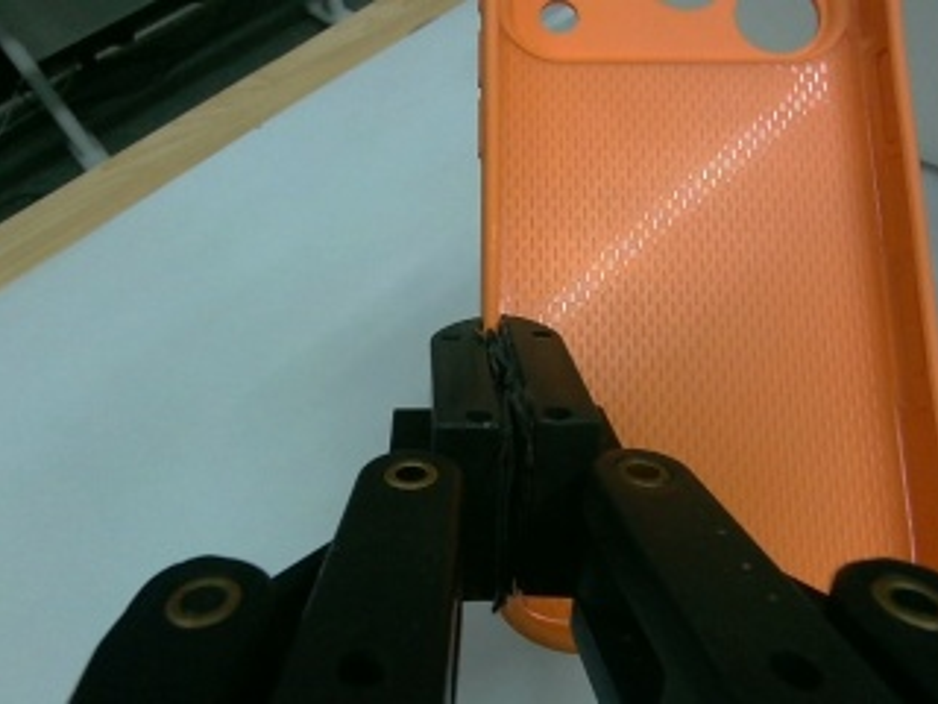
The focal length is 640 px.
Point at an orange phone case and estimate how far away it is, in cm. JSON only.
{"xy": [704, 227], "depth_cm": 10.3}
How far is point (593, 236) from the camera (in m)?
0.103
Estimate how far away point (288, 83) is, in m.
0.431
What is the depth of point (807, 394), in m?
0.098
